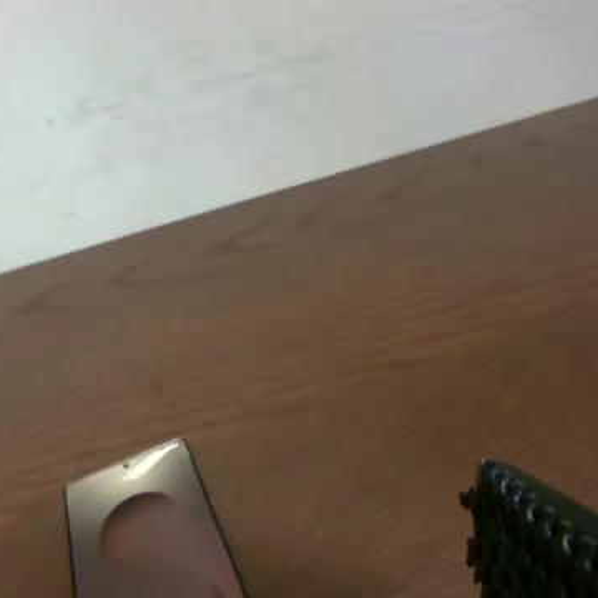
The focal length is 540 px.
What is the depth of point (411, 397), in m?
0.336
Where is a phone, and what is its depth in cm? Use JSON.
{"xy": [150, 550], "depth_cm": 27.0}
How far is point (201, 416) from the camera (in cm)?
35.3
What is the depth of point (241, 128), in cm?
61.2
